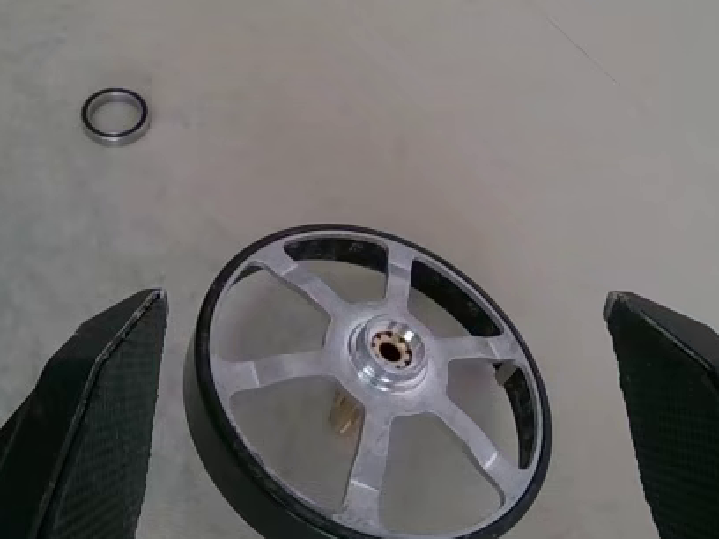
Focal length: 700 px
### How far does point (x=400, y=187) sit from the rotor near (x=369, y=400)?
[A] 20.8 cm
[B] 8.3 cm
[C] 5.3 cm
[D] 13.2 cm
B

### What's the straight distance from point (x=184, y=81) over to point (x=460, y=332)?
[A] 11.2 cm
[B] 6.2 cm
A

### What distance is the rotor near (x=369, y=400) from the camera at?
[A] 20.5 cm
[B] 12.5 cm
B

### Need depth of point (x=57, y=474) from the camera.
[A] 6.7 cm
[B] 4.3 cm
A

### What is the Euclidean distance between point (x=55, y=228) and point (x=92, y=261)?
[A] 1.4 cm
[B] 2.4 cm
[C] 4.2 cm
A

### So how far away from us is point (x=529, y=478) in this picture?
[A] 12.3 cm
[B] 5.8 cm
A

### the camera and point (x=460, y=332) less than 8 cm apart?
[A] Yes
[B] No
B

